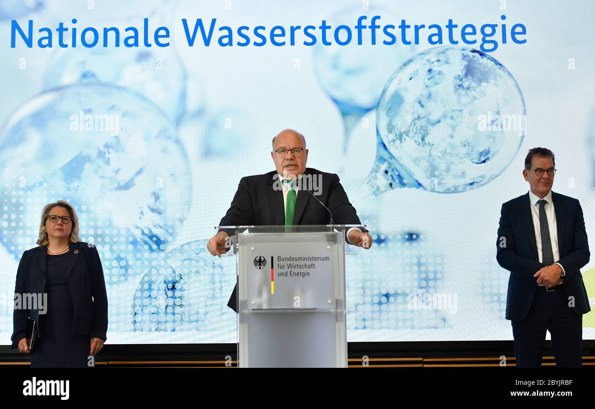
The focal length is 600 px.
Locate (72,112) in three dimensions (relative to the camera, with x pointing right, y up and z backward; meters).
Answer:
(-1.69, 0.69, -4.51)

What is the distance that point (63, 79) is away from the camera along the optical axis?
452 cm

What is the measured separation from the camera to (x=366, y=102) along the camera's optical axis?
4488 millimetres

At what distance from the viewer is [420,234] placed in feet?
14.5

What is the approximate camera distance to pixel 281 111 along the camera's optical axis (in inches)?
177

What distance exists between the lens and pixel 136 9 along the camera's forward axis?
179 inches

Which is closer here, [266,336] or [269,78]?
[266,336]

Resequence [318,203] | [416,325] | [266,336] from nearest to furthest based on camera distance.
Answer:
[266,336], [318,203], [416,325]

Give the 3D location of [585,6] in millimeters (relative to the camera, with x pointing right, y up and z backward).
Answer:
(2134, 1468, -4461)

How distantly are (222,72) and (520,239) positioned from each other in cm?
244

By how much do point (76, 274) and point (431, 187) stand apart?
2537 mm

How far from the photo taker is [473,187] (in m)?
4.44

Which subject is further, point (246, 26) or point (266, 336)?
point (246, 26)

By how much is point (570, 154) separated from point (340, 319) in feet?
9.23

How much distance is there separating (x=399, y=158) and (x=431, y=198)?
0.38 metres

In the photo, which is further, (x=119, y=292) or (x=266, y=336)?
(x=119, y=292)

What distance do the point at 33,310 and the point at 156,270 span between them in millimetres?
948

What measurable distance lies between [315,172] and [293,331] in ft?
4.90

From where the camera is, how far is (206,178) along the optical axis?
14.7 ft

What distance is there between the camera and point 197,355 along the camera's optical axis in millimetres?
4473

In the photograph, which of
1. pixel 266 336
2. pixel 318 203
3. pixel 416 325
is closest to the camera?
pixel 266 336

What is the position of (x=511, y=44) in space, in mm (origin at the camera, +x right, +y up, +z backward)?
(1593, 1192, -4469)
